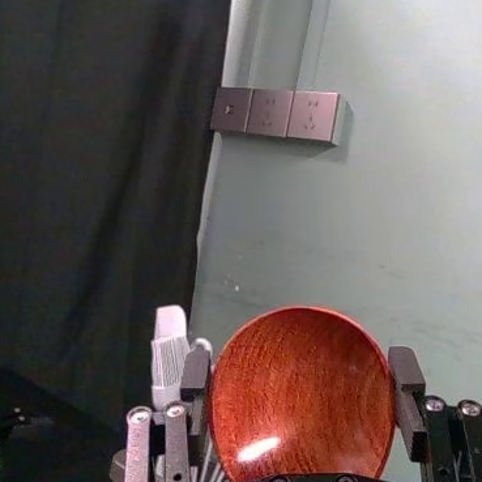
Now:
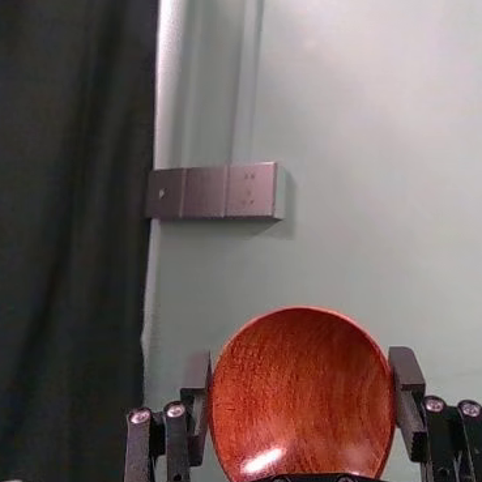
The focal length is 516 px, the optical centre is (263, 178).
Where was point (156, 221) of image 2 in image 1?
[218, 133]
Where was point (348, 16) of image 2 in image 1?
out of view
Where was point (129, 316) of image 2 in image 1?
[189, 216]
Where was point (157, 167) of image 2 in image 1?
[224, 85]
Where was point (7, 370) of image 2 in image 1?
[84, 248]
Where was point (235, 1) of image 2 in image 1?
out of view
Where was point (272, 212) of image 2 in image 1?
[330, 138]
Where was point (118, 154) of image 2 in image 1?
[191, 69]
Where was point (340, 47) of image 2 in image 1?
out of view
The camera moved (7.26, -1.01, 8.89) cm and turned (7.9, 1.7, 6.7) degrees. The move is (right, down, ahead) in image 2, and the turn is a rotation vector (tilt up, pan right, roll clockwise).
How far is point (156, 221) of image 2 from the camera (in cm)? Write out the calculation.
Match in image 1: (218, 133)
Lens distortion: small
Corrected for the turn = (218, 133) rotated by (-7.9, -1.7, -6.7) degrees = (202, 211)
Disparity in x = 202 - 156 = 46 px
Pixels from centre = 202 - 263 = -61 px
Depth = (focal length * move right - pixels from centre * move ahead) / disparity = (516 * 7.26 - (-61) * 8.89) / 46 = (3746.16 - (-542.29)) / 46 = 4288.45 / 46 = 93.2 cm
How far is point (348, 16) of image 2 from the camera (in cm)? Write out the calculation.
Match in image 1: out of view, so can't triangulate
Depth ≈ 81.2 cm
